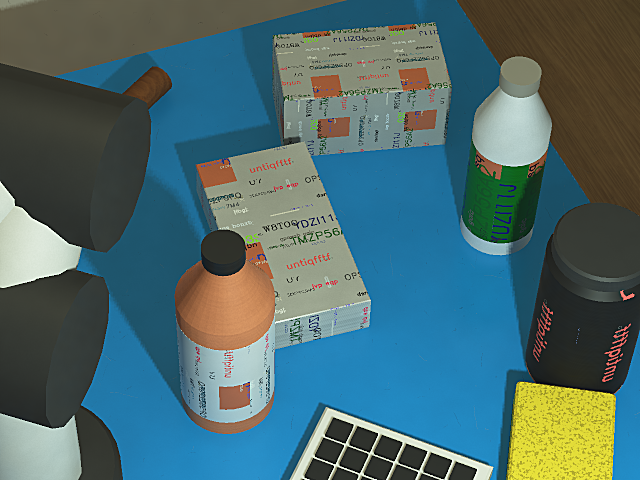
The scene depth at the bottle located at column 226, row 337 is 1.2 m.
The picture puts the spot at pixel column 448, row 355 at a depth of 1.3 m.
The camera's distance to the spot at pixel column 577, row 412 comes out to 1.2 m.
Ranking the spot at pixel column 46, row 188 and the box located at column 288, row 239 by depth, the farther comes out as the box located at column 288, row 239.
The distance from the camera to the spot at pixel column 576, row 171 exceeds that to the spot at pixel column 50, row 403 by 1.6 m.
